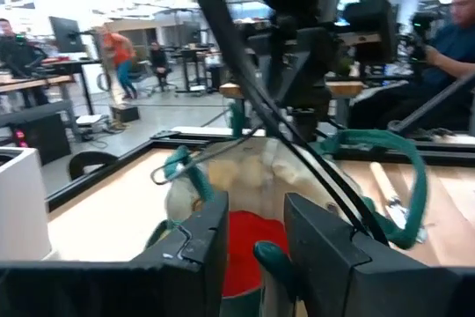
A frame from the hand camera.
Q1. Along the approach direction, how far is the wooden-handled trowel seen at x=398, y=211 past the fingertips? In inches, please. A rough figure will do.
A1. 9 inches

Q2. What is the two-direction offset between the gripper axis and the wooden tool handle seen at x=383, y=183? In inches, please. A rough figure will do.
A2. 8 inches to the right, then 5 inches down

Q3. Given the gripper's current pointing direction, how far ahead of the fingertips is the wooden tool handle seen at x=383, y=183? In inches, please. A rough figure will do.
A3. 11 inches

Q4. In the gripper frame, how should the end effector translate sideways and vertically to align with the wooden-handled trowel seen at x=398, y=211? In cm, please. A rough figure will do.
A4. 21 centimeters to the right, then 13 centimeters down

